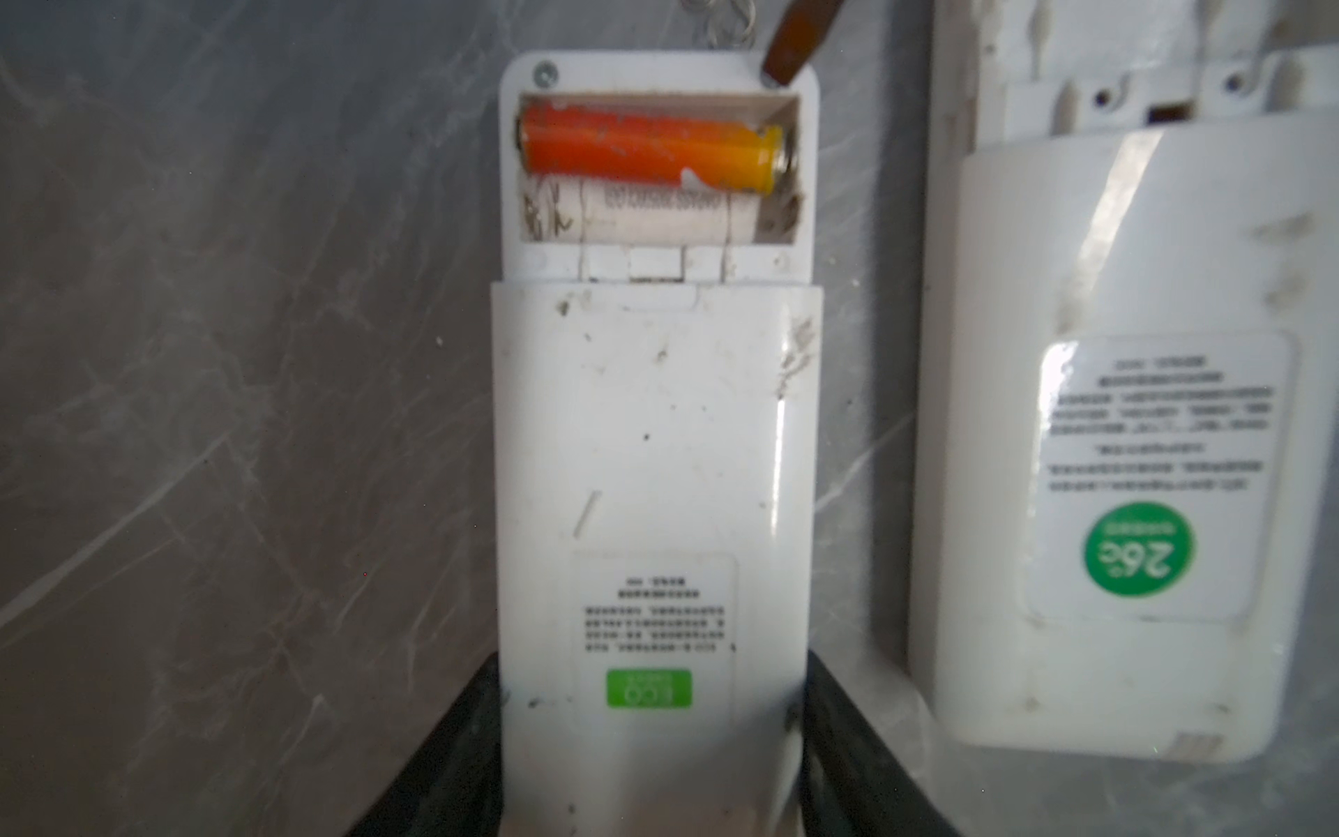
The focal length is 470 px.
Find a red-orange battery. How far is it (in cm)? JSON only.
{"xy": [574, 141], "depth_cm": 7.5}
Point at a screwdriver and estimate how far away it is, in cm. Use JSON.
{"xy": [778, 65], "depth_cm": 7.2}
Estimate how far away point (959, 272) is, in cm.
7.3
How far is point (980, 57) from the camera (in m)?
0.070
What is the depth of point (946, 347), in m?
0.077
